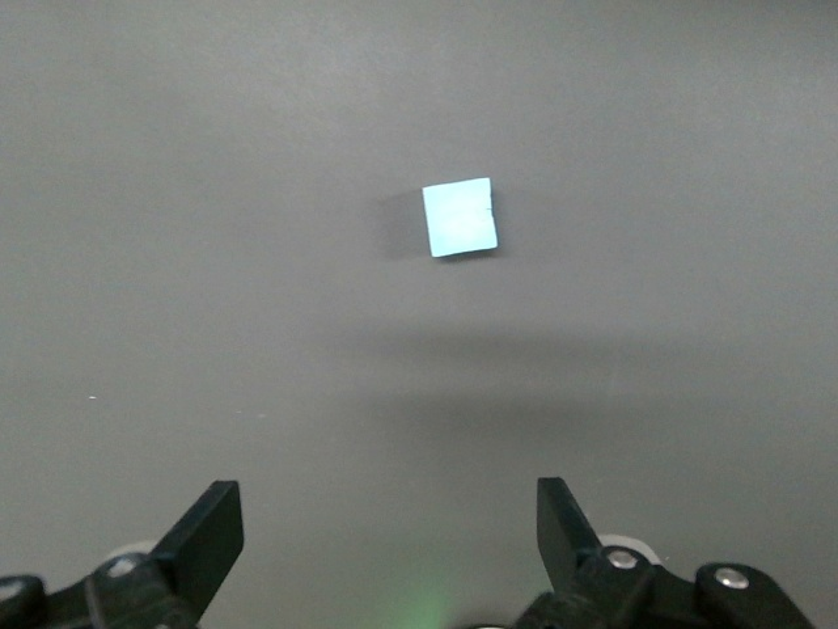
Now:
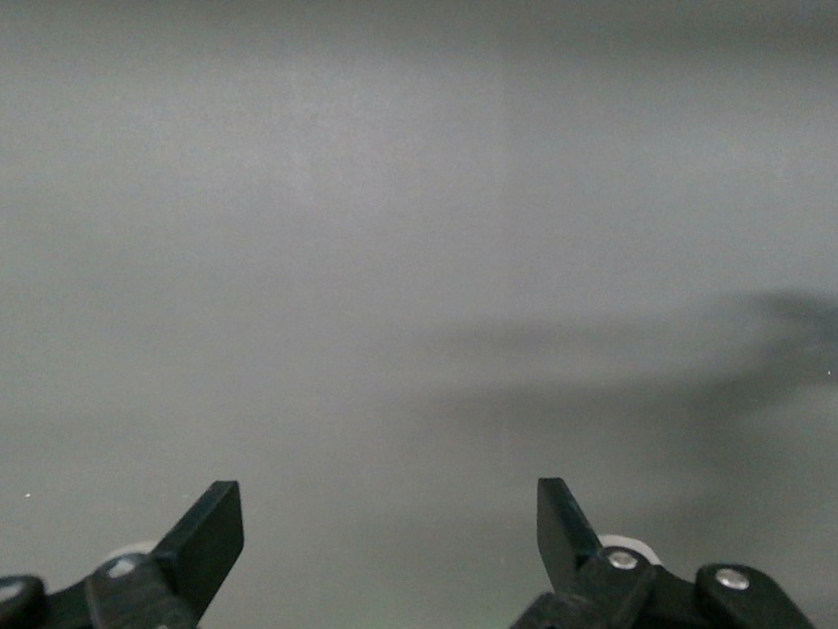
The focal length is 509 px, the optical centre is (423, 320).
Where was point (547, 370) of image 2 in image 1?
[670, 317]
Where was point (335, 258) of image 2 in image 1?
[465, 169]
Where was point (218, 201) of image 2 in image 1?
[344, 89]
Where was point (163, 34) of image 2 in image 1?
out of view
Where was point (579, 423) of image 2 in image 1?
[692, 378]
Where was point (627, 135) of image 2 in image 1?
[803, 66]
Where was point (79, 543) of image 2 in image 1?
[140, 454]
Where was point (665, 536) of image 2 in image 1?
[758, 506]
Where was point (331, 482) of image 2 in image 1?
[422, 416]
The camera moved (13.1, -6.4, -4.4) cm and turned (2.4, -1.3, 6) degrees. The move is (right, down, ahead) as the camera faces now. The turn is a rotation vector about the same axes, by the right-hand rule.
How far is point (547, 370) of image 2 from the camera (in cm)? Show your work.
In image 1: (670, 317)
Lens distortion: small
With the camera's turn undone = (670, 317) rotated by (-2.4, 1.3, -6) degrees = (684, 312)
Parallax in x = 684 − 547 = 137 px
Pixels from centre = 684 − 423 = 261 px
Depth = (focal length × move right − pixels from centre × move ahead) ÷ parallax = (509 × 13.1 − 261 × (-4.4)) ÷ 137 = (6667.9 − (-1148.4)) ÷ 137 = 7816.3 ÷ 137 = 57.1 cm
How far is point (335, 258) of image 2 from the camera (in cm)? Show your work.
In image 1: (465, 169)
Lens distortion: small
With the camera's turn undone = (465, 169) rotated by (-2.4, 1.3, -6) degrees = (461, 188)
Parallax in x = 461 − 335 = 126 px
Pixels from centre = 461 − 423 = 38 px
Depth = (focal length × move right − pixels from centre × move ahead) ÷ parallax = (509 × 13.1 − 38 × (-4.4)) ÷ 126 = (6667.9 − (-167.2)) ÷ 126 = 6835.1 ÷ 126 = 54.2 cm
